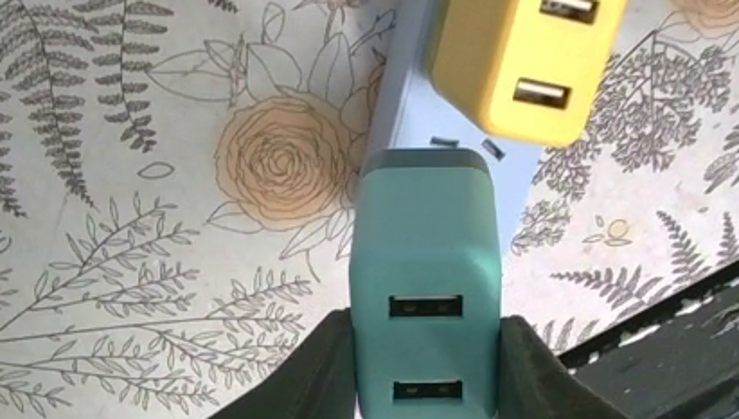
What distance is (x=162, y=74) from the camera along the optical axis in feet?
0.697

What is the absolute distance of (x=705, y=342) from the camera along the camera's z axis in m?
0.290

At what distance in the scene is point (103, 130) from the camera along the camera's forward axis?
0.215m

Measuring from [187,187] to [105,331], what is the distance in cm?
5.3

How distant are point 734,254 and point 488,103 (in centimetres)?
16.9

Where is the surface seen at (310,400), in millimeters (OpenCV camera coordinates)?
(-7, 24, 99)

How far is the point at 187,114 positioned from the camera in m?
0.218

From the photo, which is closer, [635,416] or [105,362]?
[105,362]

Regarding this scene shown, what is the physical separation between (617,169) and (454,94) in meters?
0.105

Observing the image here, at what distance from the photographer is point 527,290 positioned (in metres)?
0.264

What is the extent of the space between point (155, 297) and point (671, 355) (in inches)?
7.50

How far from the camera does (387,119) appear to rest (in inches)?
8.17

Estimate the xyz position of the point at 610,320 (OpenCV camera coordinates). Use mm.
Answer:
(89, 41, 278)

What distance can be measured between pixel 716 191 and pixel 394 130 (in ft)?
0.436

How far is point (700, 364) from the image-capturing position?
11.59 inches

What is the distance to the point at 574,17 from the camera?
15.2 centimetres

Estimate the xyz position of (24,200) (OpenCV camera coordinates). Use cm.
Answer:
(-9.3, -0.2, 21.9)

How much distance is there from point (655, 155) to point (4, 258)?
0.202 m

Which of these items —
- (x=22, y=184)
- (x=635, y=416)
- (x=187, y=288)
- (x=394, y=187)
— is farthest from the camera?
(x=635, y=416)

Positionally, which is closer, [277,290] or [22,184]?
[22,184]

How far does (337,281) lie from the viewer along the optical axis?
248 mm

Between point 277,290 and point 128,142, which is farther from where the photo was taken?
point 277,290

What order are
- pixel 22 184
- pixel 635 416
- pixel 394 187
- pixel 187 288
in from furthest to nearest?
pixel 635 416, pixel 187 288, pixel 22 184, pixel 394 187
